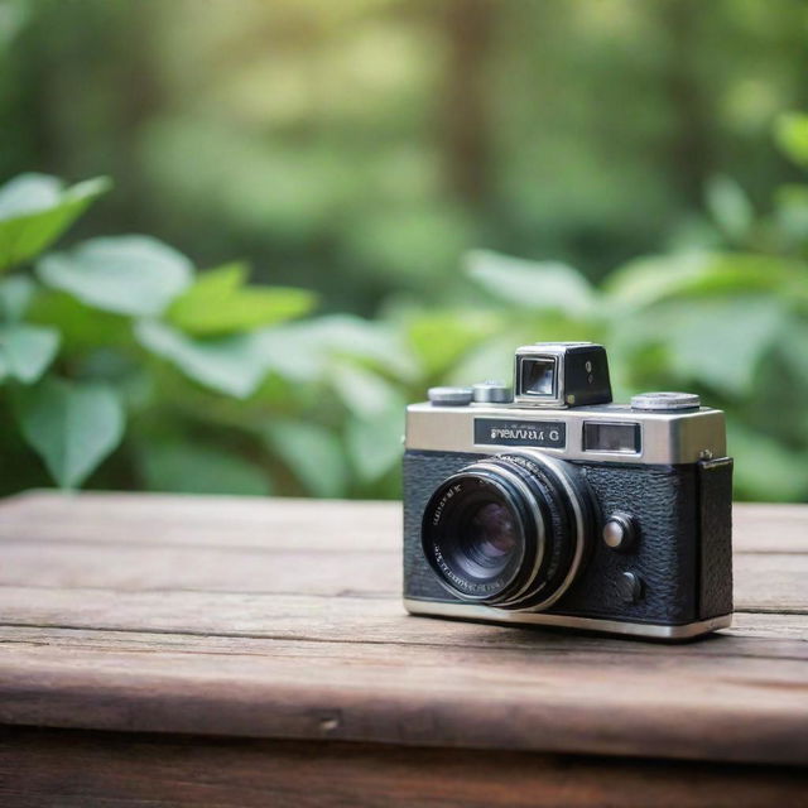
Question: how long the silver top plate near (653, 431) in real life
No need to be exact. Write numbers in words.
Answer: One hundred seventeen millimetres

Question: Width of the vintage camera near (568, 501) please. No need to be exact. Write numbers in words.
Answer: One hundred twenty-three millimetres

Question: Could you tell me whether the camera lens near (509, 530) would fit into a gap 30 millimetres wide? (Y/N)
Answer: N

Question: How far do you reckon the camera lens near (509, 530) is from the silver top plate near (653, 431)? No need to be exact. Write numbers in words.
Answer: Sixty-seven millimetres

